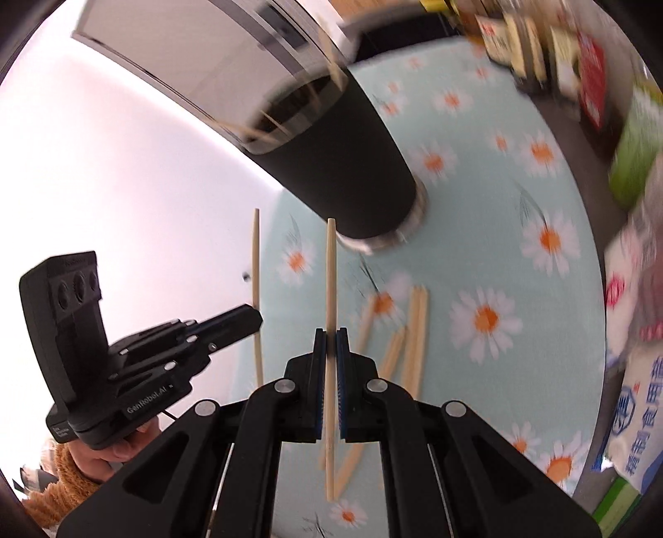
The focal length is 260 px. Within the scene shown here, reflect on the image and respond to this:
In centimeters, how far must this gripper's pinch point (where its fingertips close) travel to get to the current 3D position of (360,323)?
12.4

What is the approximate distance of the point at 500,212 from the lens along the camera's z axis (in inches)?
7.90

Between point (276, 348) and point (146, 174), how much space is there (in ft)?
4.331

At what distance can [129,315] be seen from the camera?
3.223 ft

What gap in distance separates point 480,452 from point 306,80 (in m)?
0.268

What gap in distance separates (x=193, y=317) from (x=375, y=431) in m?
1.469

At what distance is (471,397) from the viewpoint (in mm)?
166

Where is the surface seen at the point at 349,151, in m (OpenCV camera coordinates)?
(0.015, -0.087, 0.164)

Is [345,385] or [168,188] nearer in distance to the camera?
[345,385]

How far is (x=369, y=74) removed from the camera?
1.376 feet

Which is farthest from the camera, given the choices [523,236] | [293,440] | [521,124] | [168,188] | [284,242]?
[168,188]

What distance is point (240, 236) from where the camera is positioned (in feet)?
5.183

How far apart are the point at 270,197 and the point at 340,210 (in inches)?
67.60

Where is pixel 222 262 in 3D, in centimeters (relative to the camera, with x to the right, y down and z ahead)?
(-64.9, -7.7, 146.5)

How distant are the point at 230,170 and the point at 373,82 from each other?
1.342m

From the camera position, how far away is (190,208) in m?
1.271

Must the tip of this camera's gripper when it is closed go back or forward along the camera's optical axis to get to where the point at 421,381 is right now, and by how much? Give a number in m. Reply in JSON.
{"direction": "forward", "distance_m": 0.066}

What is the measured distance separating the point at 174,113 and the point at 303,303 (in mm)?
1559

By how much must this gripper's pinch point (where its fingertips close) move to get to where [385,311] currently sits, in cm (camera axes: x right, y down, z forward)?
(5.4, -0.2, 11.0)

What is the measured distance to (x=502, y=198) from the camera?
0.202 m

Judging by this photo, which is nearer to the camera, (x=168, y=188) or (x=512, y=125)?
(x=512, y=125)

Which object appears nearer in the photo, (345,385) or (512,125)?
(345,385)

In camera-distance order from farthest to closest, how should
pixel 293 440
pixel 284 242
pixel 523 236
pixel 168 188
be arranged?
1. pixel 168 188
2. pixel 284 242
3. pixel 523 236
4. pixel 293 440

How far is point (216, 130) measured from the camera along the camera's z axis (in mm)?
1293

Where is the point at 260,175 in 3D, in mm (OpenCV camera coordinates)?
(-493, -724, 1702)

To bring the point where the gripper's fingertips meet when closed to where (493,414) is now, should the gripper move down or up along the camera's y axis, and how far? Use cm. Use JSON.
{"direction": "down", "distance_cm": 7.5}

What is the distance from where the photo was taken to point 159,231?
1.121 metres
